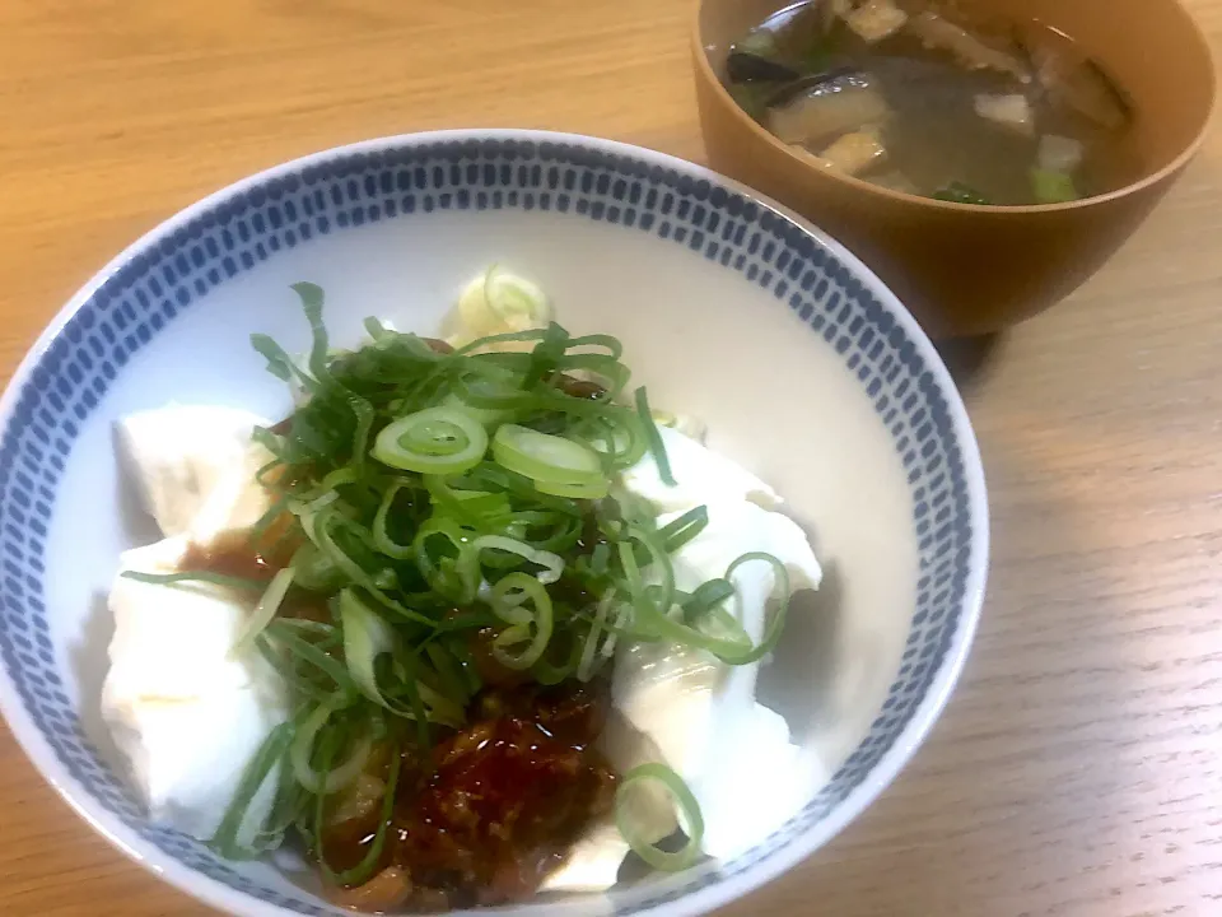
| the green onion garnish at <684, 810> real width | 1.2 cm |
